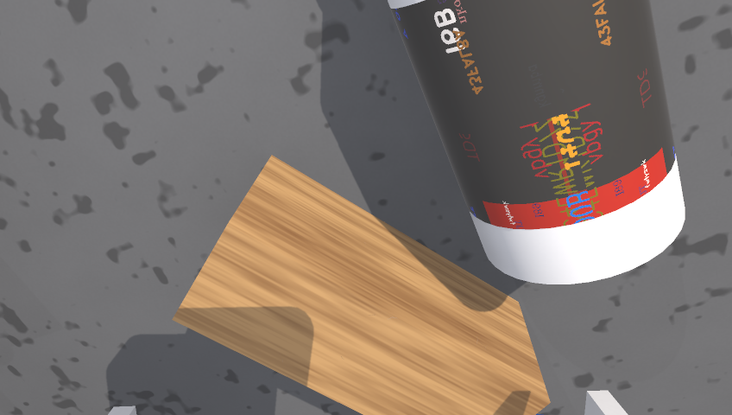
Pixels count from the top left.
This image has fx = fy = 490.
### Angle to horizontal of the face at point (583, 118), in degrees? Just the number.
5

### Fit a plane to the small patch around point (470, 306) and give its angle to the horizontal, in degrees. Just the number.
90

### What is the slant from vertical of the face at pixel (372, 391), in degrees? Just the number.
90

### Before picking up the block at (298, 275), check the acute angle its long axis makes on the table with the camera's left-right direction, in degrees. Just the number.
32

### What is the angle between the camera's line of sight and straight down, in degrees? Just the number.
28

